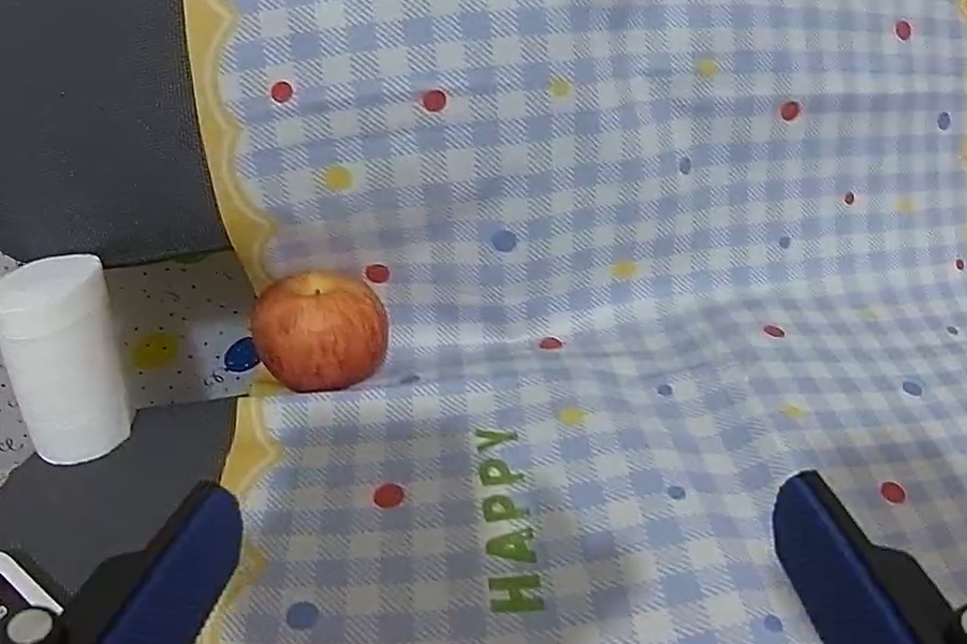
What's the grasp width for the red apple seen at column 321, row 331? 8.1 cm
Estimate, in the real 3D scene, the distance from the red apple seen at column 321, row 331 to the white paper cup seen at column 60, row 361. 15.0 cm
